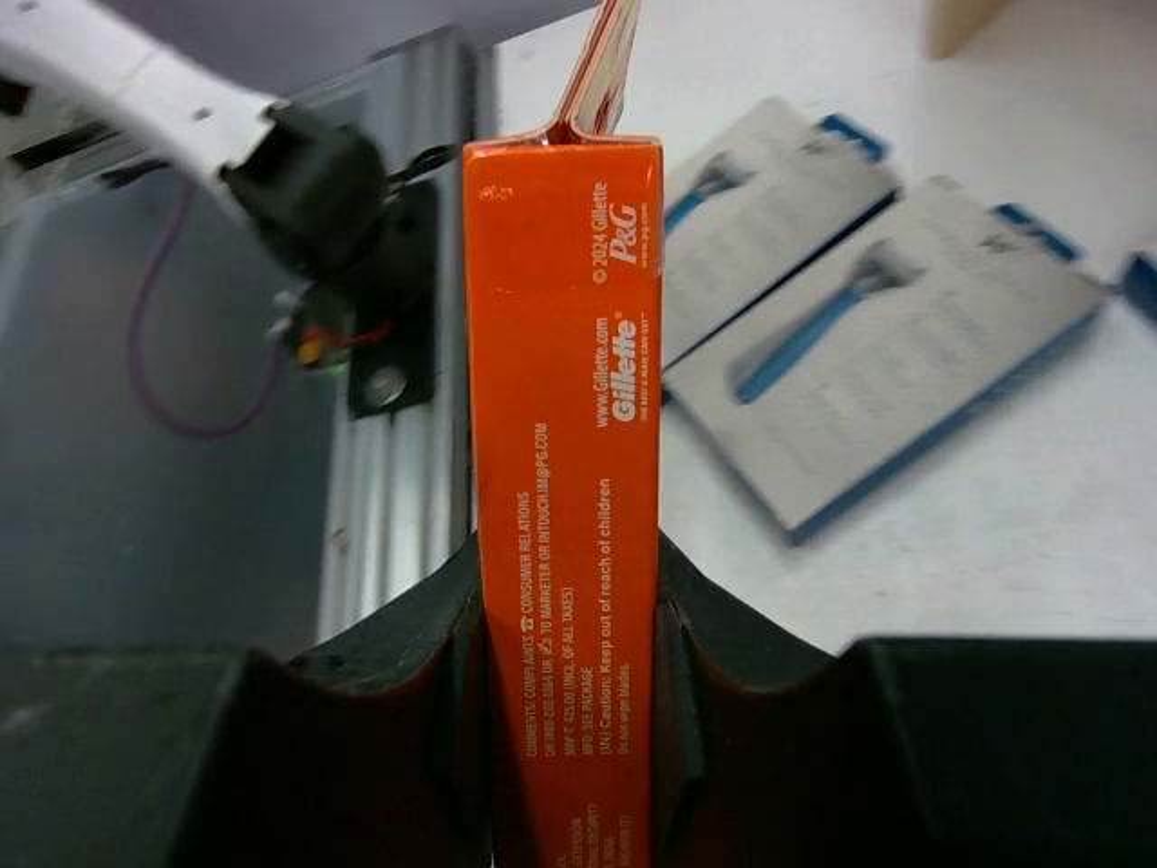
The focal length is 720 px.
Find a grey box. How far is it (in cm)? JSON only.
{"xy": [906, 330], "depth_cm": 35.5}
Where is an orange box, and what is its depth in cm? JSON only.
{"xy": [564, 198], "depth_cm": 8.3}
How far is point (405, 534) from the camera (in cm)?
44.7
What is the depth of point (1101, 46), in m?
0.42
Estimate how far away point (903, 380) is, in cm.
34.6
